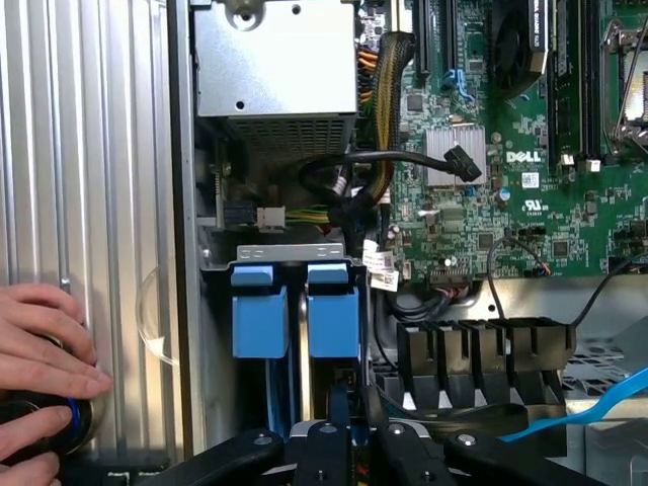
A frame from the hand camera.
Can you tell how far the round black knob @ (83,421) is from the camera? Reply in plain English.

Its depth is about 0.313 m.

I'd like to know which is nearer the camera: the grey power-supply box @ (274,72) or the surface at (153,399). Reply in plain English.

The grey power-supply box @ (274,72), I think.

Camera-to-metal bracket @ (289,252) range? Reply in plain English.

Roughly 0.168 m from the viewpoint.

